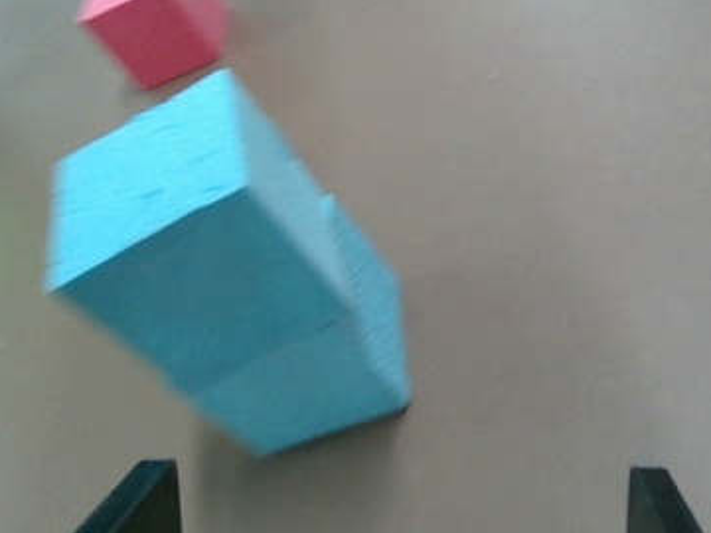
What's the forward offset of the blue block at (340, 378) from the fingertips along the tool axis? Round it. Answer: 4 inches
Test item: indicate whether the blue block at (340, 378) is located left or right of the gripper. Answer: left
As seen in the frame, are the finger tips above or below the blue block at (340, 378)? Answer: below
